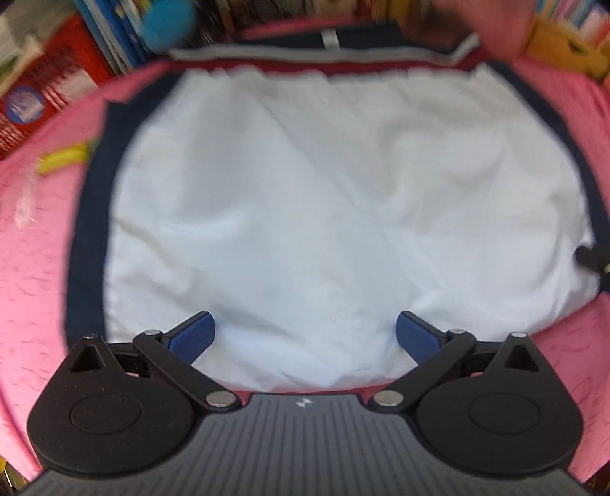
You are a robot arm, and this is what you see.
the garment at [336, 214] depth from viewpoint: 15.6 centimetres
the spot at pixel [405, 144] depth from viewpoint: 17.5 centimetres
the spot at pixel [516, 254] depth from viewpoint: 14.8 centimetres
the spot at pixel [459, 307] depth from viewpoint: 14.4 centimetres
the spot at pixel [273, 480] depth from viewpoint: 3.7 centimetres
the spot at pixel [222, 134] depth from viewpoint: 16.2 centimetres
